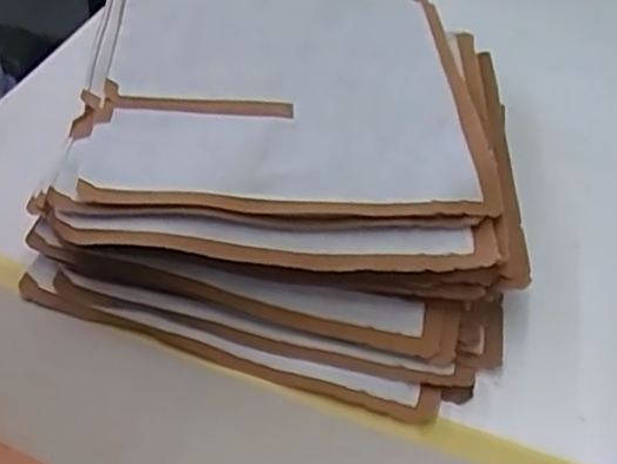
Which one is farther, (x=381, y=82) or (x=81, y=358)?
(x=381, y=82)

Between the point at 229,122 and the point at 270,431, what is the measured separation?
0.150 metres

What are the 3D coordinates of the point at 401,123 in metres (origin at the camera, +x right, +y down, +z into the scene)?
(0.048, -0.056, 0.374)

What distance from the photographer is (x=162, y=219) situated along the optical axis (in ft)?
1.055

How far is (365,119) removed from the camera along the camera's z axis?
0.380 m

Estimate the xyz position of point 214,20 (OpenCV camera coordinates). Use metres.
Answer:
(-0.057, -0.127, 0.431)

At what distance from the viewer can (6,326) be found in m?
0.323

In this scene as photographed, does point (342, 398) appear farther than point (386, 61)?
No

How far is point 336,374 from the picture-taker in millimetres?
324

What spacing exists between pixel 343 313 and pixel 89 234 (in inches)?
4.61

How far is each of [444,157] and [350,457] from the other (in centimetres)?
14.1

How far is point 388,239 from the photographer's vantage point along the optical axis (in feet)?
1.086

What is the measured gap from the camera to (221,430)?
30.9 centimetres

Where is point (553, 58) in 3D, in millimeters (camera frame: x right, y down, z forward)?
(250, -177, 745)

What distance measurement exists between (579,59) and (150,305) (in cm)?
56.5

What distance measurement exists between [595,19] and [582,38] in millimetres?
31

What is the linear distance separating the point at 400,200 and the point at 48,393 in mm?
172

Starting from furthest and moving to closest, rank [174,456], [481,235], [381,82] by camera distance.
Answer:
[381,82], [481,235], [174,456]

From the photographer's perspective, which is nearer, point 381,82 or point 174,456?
point 174,456

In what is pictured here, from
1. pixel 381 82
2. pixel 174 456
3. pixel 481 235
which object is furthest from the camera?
pixel 381 82

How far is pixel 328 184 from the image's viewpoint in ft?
1.123

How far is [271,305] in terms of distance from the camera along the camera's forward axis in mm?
336

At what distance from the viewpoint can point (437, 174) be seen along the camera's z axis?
0.341 metres
